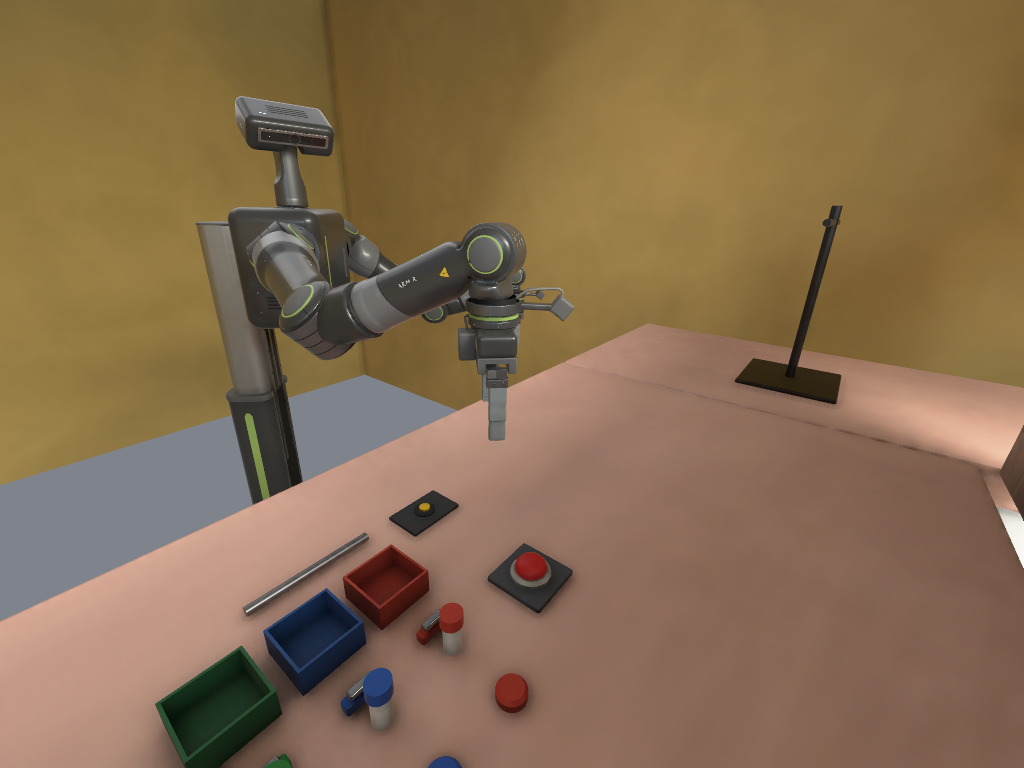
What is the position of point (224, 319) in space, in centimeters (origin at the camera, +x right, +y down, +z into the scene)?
(-71.1, -16.0, 106.8)

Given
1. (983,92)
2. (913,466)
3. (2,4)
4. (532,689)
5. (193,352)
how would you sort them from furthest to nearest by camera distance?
(193,352), (2,4), (983,92), (913,466), (532,689)

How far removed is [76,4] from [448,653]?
3.319m

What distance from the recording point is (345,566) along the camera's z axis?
0.564 m

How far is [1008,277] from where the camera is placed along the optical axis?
1379mm

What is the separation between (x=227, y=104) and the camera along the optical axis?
2.614 metres

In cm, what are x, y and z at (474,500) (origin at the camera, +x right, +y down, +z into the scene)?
(-6.1, 18.9, 69.9)

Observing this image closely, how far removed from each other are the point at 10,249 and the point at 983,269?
13.200ft

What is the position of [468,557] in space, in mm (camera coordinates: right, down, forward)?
(-59, 234, 584)

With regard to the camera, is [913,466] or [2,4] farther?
[2,4]

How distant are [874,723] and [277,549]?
69.0cm

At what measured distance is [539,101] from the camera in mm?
2169

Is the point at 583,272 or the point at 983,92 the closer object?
the point at 983,92

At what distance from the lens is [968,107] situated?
52.44 inches

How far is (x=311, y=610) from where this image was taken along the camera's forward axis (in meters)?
0.479

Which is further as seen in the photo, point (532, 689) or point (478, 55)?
point (478, 55)

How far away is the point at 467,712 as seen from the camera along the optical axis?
40.3 cm

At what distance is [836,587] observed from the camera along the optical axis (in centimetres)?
55.1

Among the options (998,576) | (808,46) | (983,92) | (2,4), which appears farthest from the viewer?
(2,4)

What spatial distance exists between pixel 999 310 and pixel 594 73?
1.784 meters

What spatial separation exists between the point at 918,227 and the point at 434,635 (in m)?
1.953

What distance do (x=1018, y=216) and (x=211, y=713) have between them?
7.275ft

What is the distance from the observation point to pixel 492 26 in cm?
221.1
